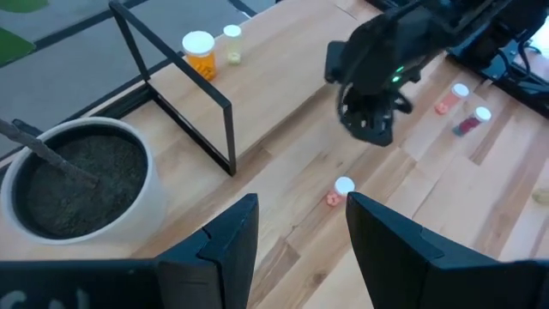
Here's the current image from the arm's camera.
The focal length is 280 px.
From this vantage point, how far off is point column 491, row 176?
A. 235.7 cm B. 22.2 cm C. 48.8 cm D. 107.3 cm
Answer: C.
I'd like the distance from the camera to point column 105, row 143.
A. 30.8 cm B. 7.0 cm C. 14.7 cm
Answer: A.
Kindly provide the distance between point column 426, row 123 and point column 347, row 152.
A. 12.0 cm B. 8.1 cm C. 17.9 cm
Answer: C.
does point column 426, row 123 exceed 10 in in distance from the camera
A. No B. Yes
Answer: B.
